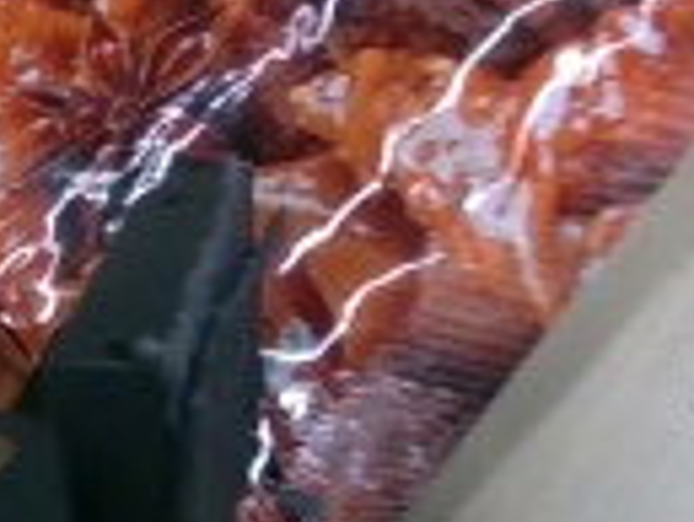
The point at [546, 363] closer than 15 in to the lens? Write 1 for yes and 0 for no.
1
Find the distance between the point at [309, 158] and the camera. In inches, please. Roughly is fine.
6 in.
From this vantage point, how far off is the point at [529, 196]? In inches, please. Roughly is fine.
6 in.
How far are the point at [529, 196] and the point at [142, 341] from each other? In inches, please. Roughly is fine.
3 in.
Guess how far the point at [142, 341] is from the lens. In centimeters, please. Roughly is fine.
7 cm.
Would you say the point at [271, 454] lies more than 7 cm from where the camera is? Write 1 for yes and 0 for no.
1
